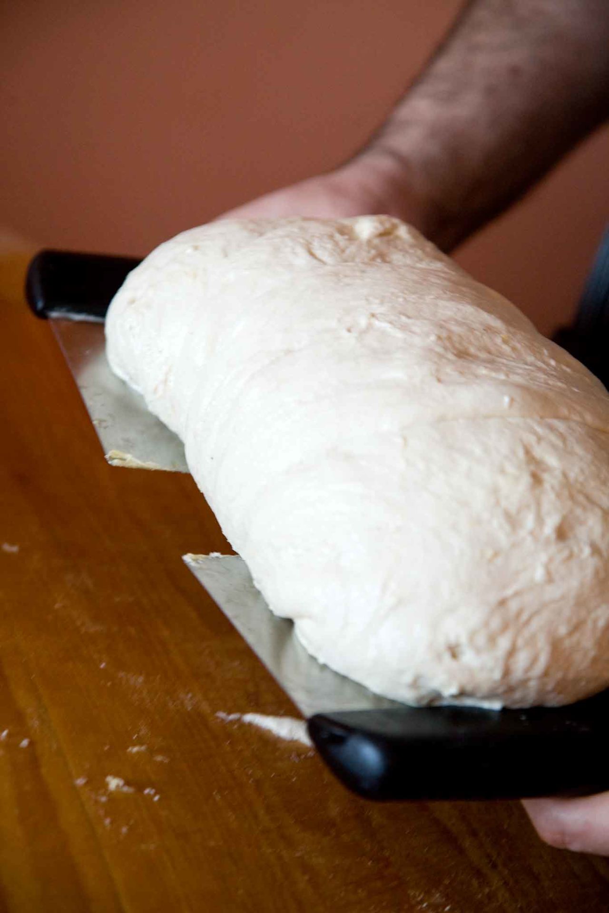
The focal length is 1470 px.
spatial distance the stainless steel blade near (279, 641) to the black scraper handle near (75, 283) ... 22.5 cm
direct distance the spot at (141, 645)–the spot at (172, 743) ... 5.0 cm
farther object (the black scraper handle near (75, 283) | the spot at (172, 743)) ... the black scraper handle near (75, 283)
